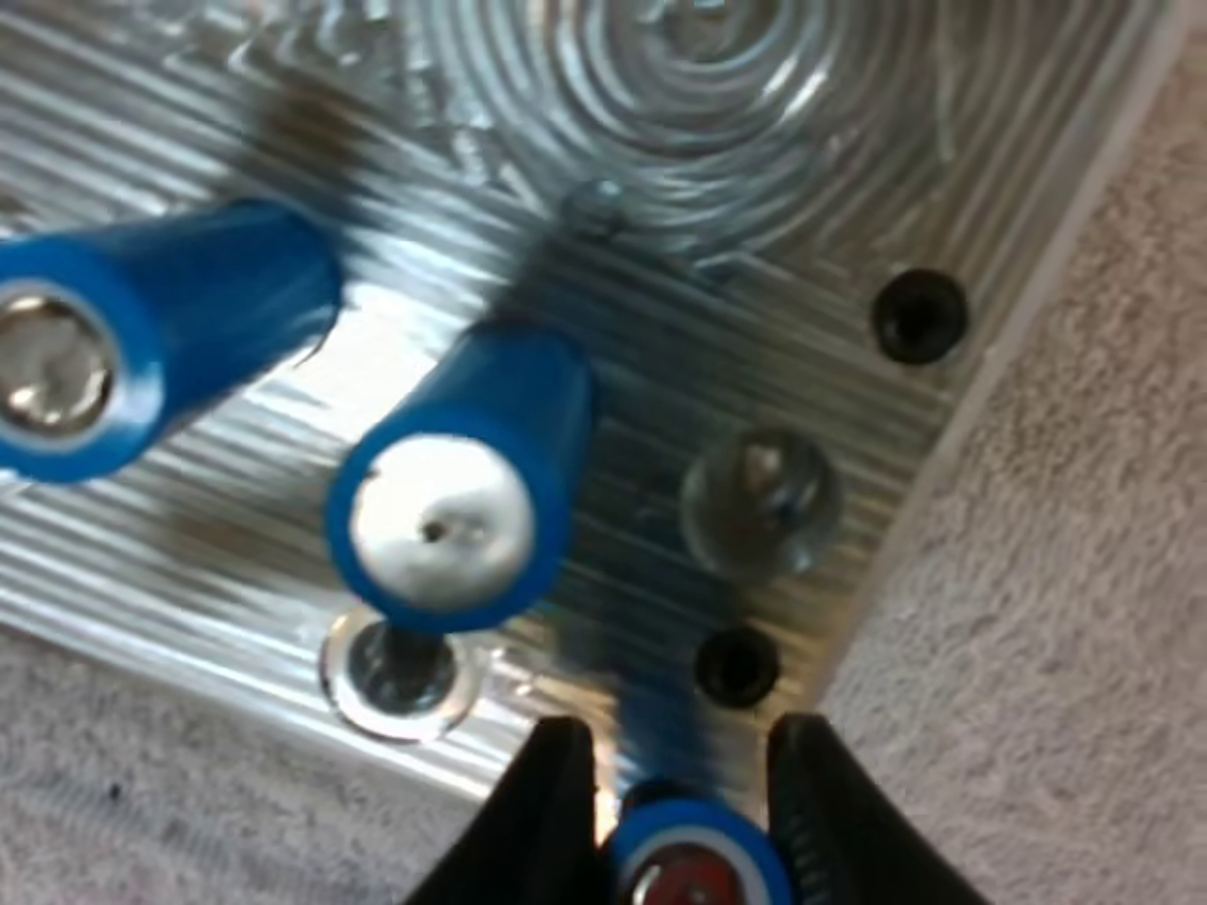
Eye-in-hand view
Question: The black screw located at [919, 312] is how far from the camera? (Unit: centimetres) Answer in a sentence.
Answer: In this image, the depth of the black screw located at [919, 312] is roughly 12.7 centimetres.

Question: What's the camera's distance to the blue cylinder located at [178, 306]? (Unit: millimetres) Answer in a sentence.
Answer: The range from the camera to the blue cylinder located at [178, 306] is 87 millimetres.

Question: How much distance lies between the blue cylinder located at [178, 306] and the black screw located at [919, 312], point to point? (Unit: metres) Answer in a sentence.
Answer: The segment joining the blue cylinder located at [178, 306] and the black screw located at [919, 312] has a length of 0.078 metres.

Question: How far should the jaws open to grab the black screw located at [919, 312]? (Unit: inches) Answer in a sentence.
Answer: A gripper closing on the black screw located at [919, 312] needs an opening of about 0.4 inches.

